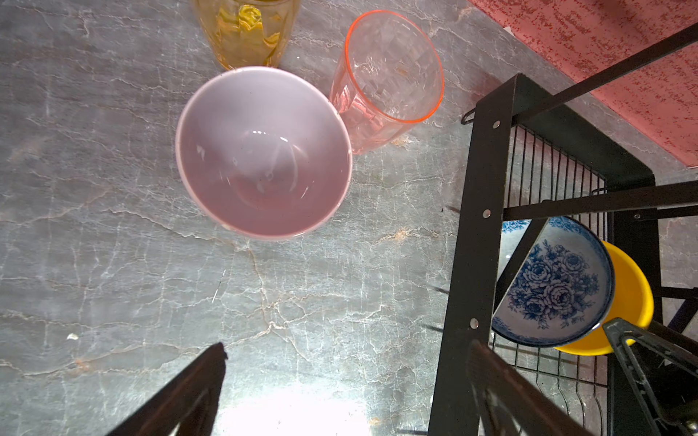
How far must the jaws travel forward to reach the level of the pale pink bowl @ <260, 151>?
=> 167 millimeters
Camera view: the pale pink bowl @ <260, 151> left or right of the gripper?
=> left
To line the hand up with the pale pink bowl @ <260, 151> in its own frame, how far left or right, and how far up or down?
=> 76 millimeters left, then 36 millimeters up
